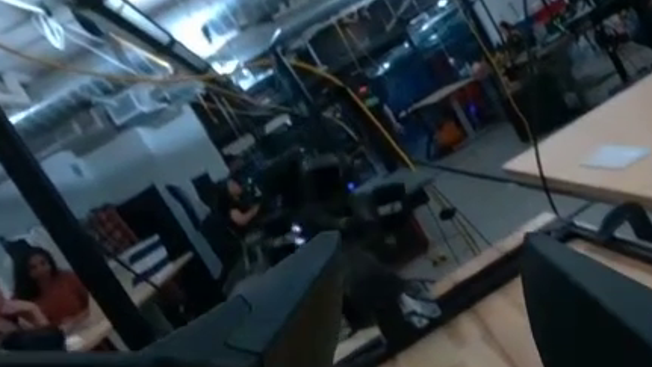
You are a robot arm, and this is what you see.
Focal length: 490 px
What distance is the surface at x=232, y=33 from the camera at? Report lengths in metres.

4.830 metres.

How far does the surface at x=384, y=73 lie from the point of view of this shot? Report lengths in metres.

5.136 metres.

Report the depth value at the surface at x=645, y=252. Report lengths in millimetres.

646 millimetres.

